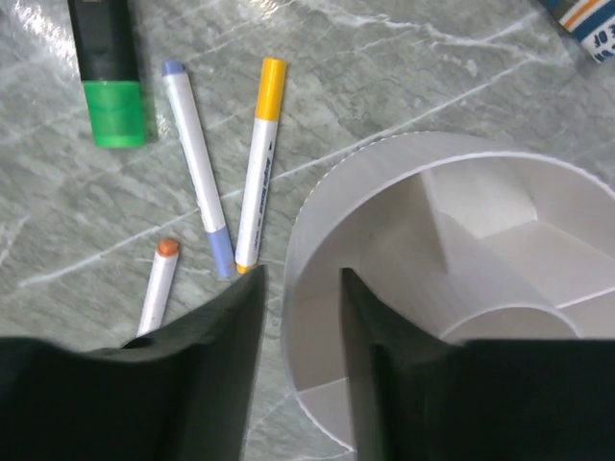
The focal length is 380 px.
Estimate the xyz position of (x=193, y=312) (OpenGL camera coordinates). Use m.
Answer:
(-0.031, -0.022, -0.097)

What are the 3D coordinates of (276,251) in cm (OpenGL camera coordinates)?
(-2.4, -1.4, -23.6)

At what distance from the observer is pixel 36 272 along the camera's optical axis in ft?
0.766

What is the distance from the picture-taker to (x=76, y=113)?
0.202 meters

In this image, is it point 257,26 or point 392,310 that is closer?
point 392,310

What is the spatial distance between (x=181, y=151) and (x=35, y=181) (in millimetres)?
87

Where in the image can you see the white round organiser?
[384, 154]

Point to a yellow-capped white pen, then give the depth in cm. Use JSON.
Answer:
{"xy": [259, 163], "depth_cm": 20.8}

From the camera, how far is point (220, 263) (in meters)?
0.228

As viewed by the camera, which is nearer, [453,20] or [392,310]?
[392,310]

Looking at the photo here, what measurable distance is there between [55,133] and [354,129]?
165 millimetres

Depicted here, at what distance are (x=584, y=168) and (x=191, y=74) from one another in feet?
0.773

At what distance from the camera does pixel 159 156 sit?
21.2 cm

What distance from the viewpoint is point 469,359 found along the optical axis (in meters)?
0.033

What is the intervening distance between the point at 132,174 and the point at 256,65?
0.306ft

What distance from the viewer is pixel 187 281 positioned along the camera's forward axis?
0.241m

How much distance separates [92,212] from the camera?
22.2 cm

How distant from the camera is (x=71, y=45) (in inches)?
7.48
